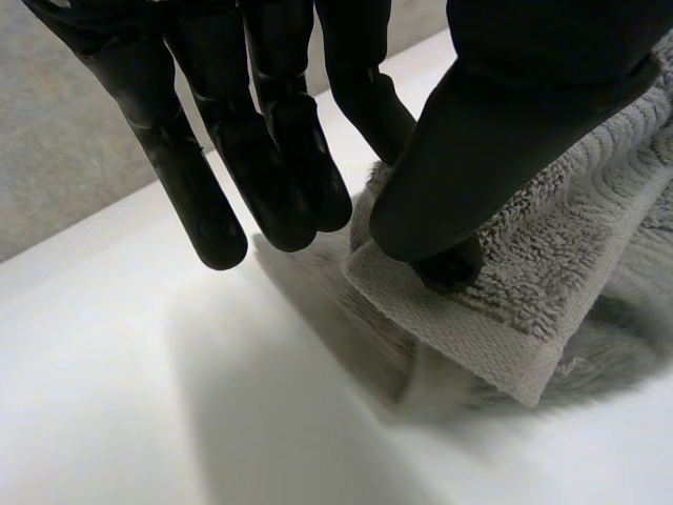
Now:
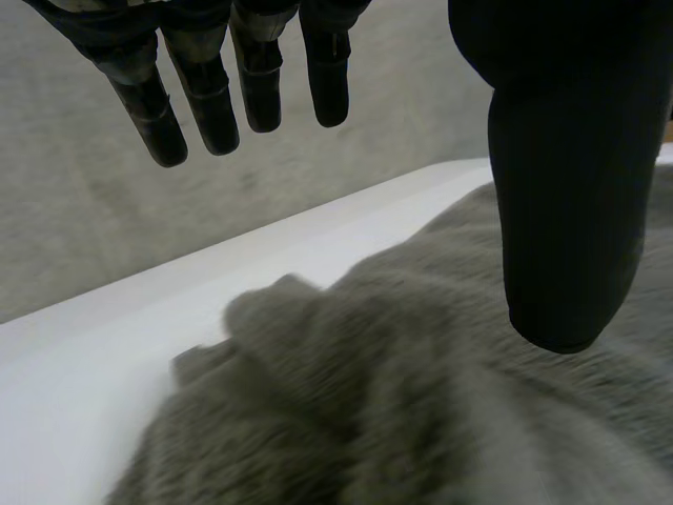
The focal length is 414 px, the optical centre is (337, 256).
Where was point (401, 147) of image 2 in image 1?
out of view
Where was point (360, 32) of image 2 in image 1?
out of view
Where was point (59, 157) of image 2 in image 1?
out of view
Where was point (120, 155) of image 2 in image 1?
out of view
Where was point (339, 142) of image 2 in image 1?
out of view
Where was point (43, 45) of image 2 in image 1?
out of view
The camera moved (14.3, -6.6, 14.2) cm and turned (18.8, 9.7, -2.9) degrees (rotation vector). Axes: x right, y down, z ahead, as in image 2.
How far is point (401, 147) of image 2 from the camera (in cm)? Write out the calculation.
Same point in image 1: out of view, so can't triangulate
Depth by eye ≈ 80.7 cm
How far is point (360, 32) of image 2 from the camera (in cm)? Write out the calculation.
Same point in image 1: out of view, so can't triangulate
Depth by eye ≈ 71.3 cm
